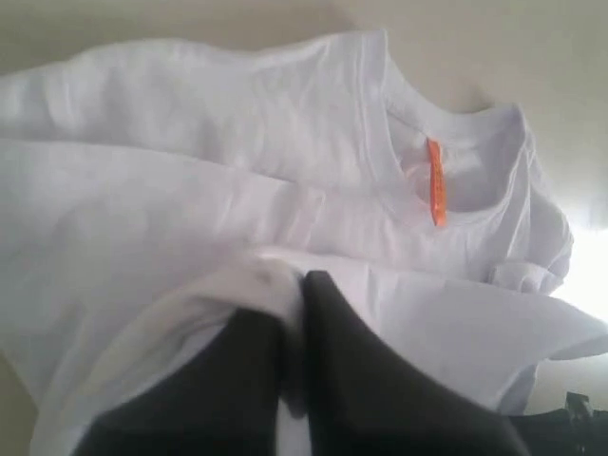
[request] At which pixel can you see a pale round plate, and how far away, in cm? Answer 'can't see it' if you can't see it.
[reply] can't see it
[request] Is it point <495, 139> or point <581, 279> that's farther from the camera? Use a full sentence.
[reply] Of point <495, 139> and point <581, 279>, the more remote from the camera is point <581, 279>.
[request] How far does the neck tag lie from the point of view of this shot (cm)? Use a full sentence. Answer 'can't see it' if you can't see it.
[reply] Measured from the camera, the neck tag is 28.0 centimetres away.
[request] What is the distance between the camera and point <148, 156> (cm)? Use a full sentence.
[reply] The range from the camera to point <148, 156> is 17.0 centimetres.
